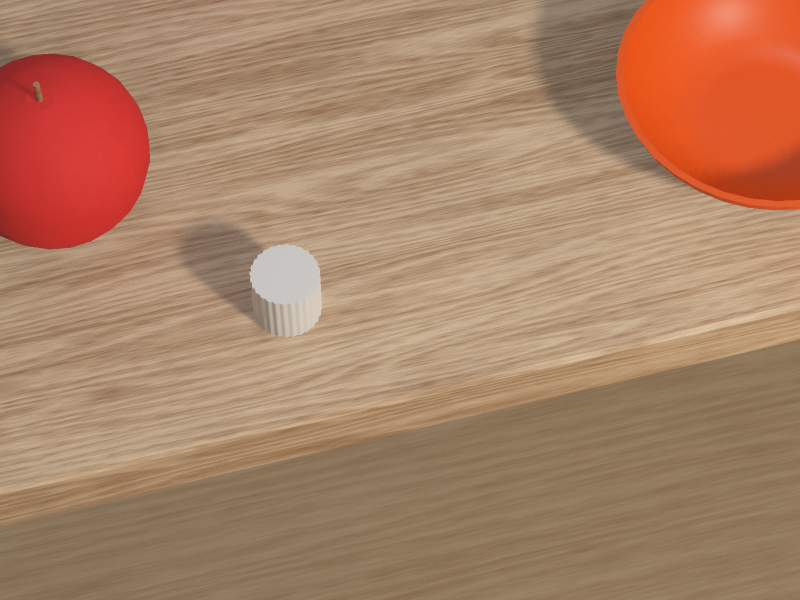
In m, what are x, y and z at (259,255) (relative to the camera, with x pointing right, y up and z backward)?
(-0.055, 0.018, -0.950)

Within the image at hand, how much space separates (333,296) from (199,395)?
0.226 feet

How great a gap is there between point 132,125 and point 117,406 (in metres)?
0.11

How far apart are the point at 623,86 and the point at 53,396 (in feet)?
0.86

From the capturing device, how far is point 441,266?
0.98 meters

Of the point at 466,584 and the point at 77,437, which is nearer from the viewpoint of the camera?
the point at 77,437

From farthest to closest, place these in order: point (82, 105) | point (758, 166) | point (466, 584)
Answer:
1. point (466, 584)
2. point (758, 166)
3. point (82, 105)

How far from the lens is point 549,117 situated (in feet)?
3.33

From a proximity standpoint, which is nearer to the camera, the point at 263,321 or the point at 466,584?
the point at 263,321

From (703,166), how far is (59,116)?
0.27 metres

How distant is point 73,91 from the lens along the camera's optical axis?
936mm

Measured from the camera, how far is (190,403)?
946mm

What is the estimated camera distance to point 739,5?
40.31 inches

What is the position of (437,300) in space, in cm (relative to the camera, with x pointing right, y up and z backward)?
(1.5, 0.0, -97.0)

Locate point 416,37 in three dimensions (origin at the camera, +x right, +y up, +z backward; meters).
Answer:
(0.007, 0.113, -1.036)

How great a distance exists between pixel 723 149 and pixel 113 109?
254mm

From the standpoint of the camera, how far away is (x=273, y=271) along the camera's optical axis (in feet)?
3.11

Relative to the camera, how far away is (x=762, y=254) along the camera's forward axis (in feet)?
3.22

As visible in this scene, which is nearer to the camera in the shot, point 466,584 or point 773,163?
point 773,163

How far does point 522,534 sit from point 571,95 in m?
0.64

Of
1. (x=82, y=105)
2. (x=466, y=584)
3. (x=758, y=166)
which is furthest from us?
(x=466, y=584)

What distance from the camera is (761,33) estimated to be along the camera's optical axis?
1.03 m

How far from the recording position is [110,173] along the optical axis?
0.94m
